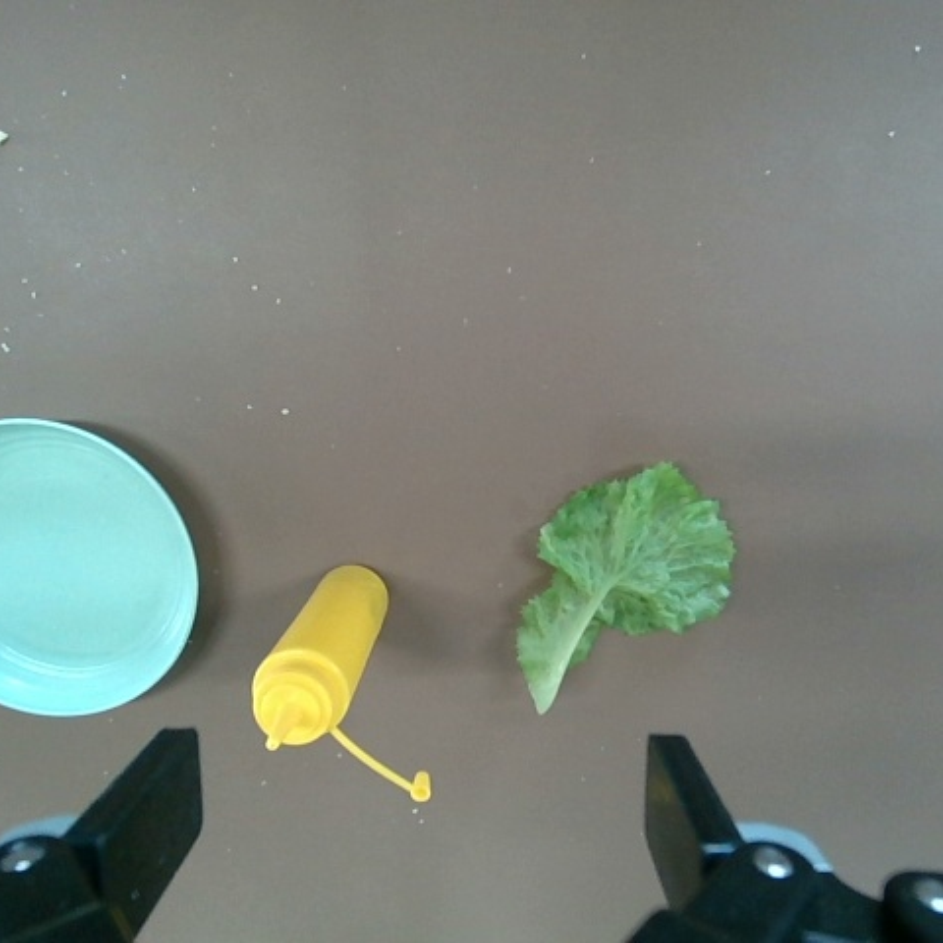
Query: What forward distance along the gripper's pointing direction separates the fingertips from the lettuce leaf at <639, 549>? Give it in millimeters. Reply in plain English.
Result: Projected onto the approach axis, the distance from the fingertips to the lettuce leaf at <639, 549> comes to 308 millimeters.
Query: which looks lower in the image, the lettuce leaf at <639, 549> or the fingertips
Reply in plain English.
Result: In the image, the fingertips appear lower than the lettuce leaf at <639, 549>.
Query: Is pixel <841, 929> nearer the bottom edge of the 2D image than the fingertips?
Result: Yes.
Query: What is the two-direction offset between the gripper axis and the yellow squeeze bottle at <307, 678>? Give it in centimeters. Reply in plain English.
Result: The sideways and vertical offset from the gripper's axis to the yellow squeeze bottle at <307, 678> is 6.8 centimeters left and 5.6 centimeters down.
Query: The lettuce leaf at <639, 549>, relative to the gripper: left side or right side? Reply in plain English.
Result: For alignment with the lettuce leaf at <639, 549>, the direction of travel is right.
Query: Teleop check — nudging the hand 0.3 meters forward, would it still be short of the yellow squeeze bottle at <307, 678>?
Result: No.
